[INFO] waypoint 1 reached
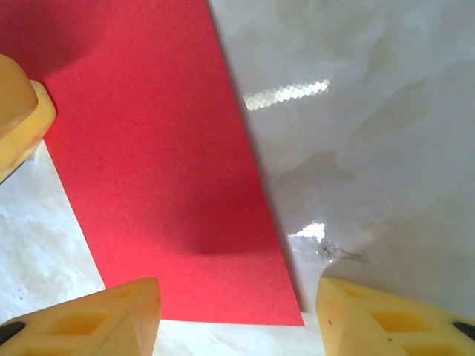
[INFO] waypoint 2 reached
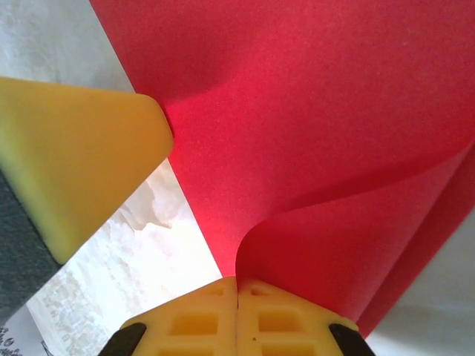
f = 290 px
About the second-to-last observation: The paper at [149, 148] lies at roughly ten centimetres from the camera.
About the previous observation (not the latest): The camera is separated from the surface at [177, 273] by twelve centimetres.
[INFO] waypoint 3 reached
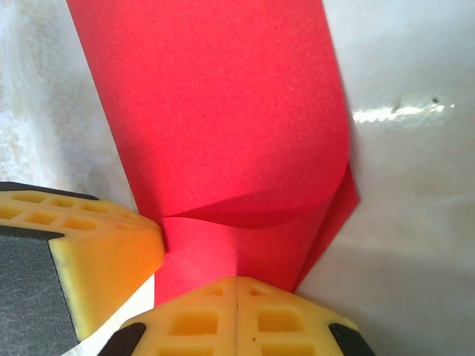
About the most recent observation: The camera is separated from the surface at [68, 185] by seventeen centimetres.
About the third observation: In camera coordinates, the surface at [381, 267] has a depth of six centimetres.
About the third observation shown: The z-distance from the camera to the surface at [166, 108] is nine centimetres.
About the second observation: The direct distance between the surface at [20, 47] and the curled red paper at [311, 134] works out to seventeen centimetres.
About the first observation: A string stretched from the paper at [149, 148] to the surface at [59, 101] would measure four centimetres.
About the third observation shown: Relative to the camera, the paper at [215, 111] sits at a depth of eight centimetres.
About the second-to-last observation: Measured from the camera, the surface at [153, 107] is nine centimetres away.
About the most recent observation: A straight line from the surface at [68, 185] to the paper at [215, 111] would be thirteen centimetres long.
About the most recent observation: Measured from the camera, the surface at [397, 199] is six centimetres away.
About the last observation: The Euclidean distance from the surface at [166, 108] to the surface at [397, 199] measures seven centimetres.
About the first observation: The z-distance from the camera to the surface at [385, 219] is seven centimetres.
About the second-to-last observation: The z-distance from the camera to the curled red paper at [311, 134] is seven centimetres.
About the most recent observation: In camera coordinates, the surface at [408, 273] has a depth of six centimetres.
